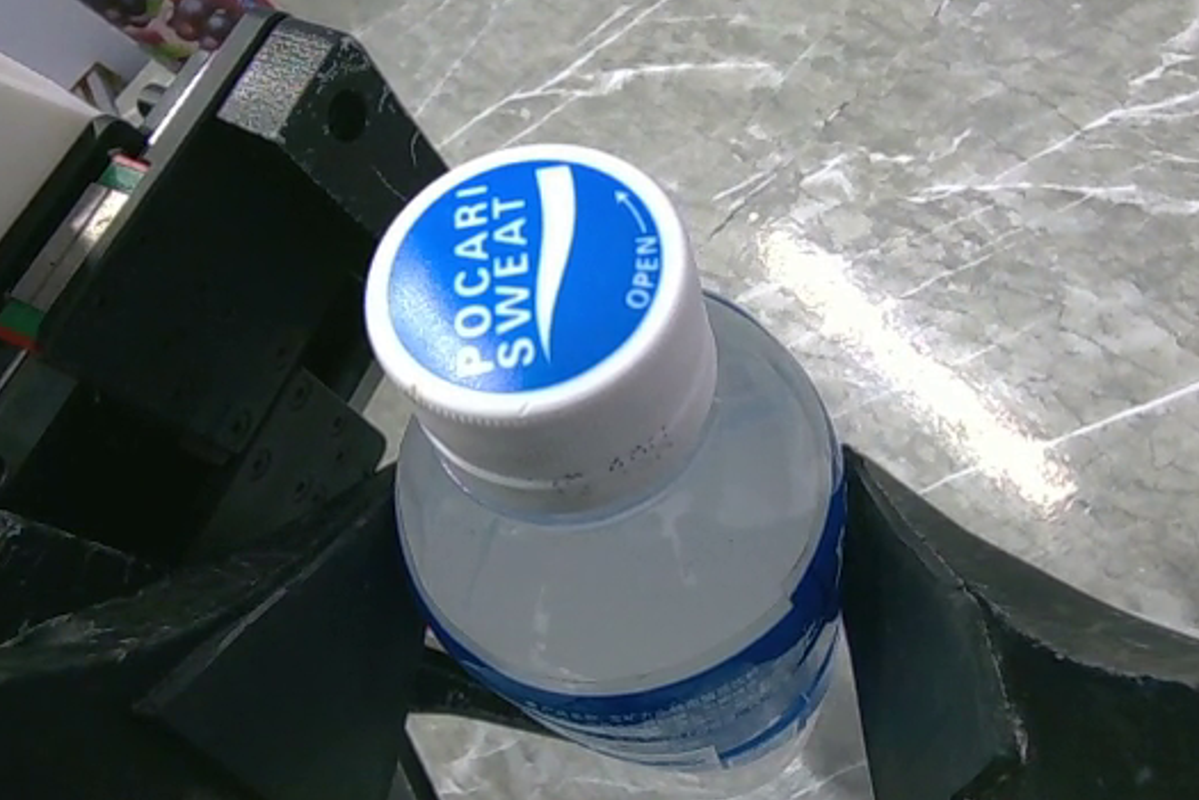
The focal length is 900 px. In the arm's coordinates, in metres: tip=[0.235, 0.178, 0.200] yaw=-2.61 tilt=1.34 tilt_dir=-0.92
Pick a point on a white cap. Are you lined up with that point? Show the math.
White cap: at (537, 312)
Spot straight below the gripper: (902, 626)
Gap right in the image ≈ 0.025 m (measured parallel to the ground, though from here the point appears left of the landing spot)
Gap up in the image ≈ -0.008 m (measured parallel to the ground, though from here the point appears above the landing spot)
Image right, in the arm's axes = (cos(yaw), sin(yaw)) = (cos(-2.61), sin(-2.61)) = (-0.862, -0.507)
Image up, in the arm's axes = (-sin(yaw), cos(yaw)) = (0.507, -0.862)
Move = gap right × image right + gap up × image up = 0.025 × (-0.862, -0.507) + (-0.008) × (0.507, -0.862) = (-0.026, -0.006) m
New position = tip + move = (0.235, 0.178) + (-0.026, -0.006) = (0.209, 0.172) m
Length of the move = √((-0.026)² + (-0.006)²) = 0.027 m
Lined up (within 0.02 m)? 0.027 ≥ 0.02, so no
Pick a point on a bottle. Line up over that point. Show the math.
Bottle: at (622, 467)
Spot straight below the gripper: (902, 626)
Gap right in the image ≈ 0.025 m (measured parallel to the ground, though from here the point appears left of the landing spot)
Gap up in the image ≈ -0.018 m (measured parallel to the ground, though from here the point appears above the landing spot)
Image right, in the arm's axes = (cos(yaw), sin(yaw)) = (cos(-2.61), sin(-2.61)) = (-0.862, -0.507)
Image up, in the arm's axes = (-sin(yaw), cos(yaw)) = (0.507, -0.862)
Move = gap right × image right + gap up × image up = 0.025 × (-0.862, -0.507) + (-0.018) × (0.507, -0.862) = (-0.031, 0.003) m
New position = tip + move = (0.235, 0.178) + (-0.031, 0.003) = (0.204, 0.181) m
Length of the move = √((-0.031)² + 0.003²) = 0.031 m
Lined up already (within 0.02 m)? 0.031 ≥ 0.02, so no
